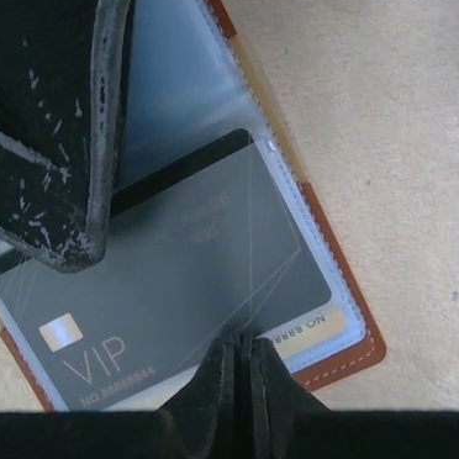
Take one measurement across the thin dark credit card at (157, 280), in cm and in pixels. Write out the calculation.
True size ≈ 8.6 cm
Edges: (30, 348), (289, 212)
Size in the image = sqrt((289 - 30)^2 + (348 - 212)^2) = 293 px
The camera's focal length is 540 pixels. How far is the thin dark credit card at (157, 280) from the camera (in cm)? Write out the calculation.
Distance = focal length * true size / size in the image = 540 * 8.6 / 293 = 15.8 cm
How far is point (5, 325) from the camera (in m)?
0.156
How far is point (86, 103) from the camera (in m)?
0.093
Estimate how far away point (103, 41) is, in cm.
8.2
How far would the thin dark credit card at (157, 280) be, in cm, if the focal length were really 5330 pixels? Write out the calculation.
Distance = focal length * true size / size in the image = 5330 * 8.6 / 293 = 156.4 cm
